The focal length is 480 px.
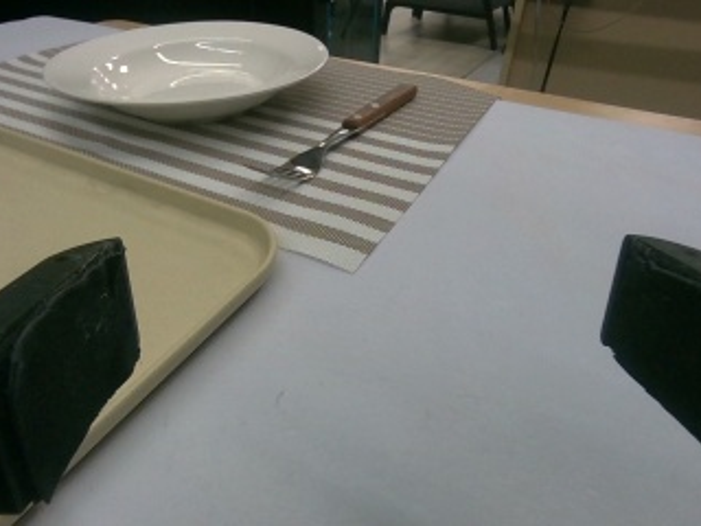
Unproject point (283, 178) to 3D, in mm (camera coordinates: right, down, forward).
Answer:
(-41, -52, 291)

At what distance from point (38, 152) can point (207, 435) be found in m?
0.238

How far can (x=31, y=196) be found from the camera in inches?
10.33

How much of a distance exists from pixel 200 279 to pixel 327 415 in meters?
0.089

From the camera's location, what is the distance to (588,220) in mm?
263

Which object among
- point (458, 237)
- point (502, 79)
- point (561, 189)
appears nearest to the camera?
point (458, 237)

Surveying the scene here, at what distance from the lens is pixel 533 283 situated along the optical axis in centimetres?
22.1

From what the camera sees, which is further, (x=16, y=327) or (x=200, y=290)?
(x=200, y=290)

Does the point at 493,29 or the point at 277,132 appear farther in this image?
the point at 493,29

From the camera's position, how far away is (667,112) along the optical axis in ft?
4.307

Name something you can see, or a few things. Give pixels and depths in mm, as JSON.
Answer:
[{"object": "plate", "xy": [189, 66], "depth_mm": 422}, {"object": "placemat", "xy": [397, 178], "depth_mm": 294}, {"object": "fork", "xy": [342, 132], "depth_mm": 337}]

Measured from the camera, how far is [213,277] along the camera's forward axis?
0.214 m

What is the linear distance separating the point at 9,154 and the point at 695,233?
0.408 m

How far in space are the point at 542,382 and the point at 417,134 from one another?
0.714 ft

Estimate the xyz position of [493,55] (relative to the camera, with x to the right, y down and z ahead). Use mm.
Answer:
(907, -1312, 3034)

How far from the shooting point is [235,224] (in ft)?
0.777

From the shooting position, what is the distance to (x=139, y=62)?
405mm

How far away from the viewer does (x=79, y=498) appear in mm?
140
